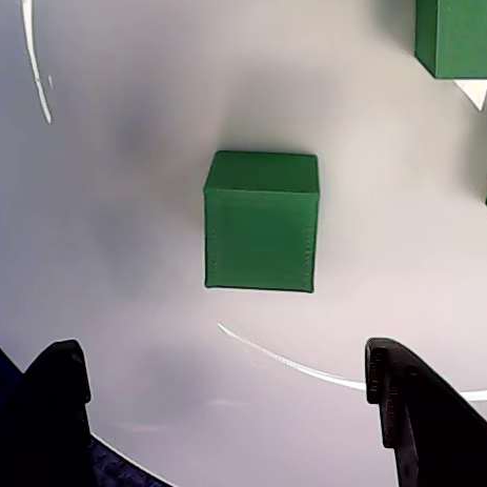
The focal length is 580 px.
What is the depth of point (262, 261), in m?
0.111
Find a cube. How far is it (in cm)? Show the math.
Position in the image: (261, 195)
Endpoints: (206, 218), (316, 223)
Size in pixels = sqrt((316 - 206)^2 + (223 - 218)^2) = 110 px
Actual size ≈ 2.1 cm
Depth = focal length * actual size / size in pixels = 580 * 2.1 / 110 = 11.1 cm
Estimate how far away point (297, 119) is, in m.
0.118
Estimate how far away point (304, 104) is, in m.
0.116
